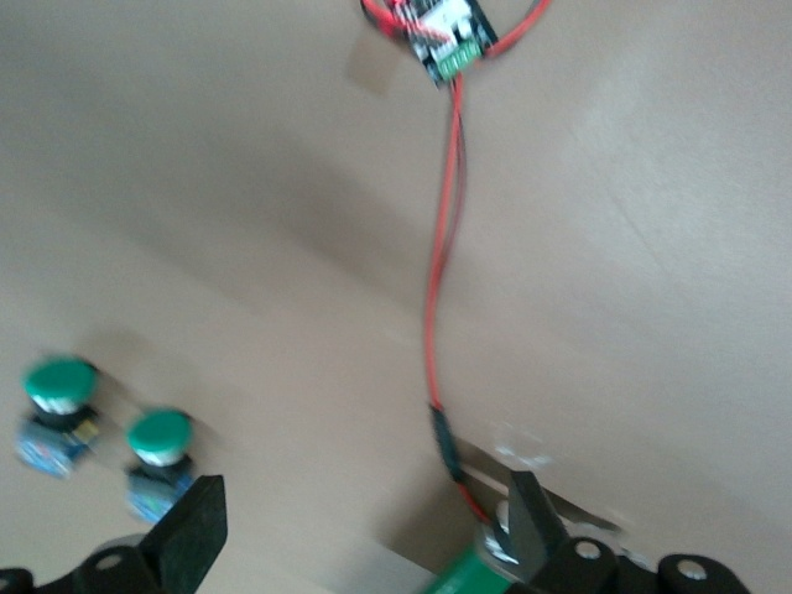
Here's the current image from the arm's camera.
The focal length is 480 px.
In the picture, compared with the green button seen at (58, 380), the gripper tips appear lower.
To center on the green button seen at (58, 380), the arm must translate left.
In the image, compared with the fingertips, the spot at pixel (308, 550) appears lower.
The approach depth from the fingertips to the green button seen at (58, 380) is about 144 millimetres.
